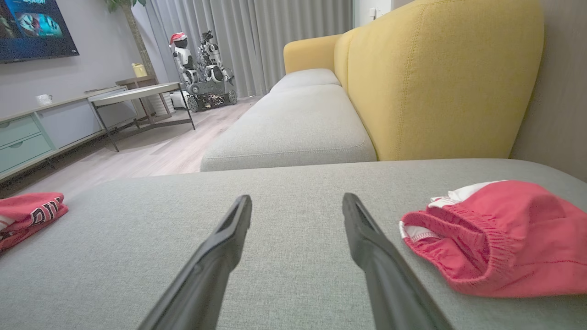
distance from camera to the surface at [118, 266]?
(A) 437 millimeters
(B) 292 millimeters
(B) 292 millimeters
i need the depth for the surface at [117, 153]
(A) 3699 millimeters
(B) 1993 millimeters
(B) 1993 millimeters
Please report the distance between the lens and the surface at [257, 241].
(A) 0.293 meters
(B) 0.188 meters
(A) 0.293 meters
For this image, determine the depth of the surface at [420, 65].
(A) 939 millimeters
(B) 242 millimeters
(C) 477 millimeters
(C) 477 millimeters
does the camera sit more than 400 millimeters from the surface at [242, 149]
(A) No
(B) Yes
(B) Yes
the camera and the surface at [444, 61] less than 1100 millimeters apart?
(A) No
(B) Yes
(B) Yes
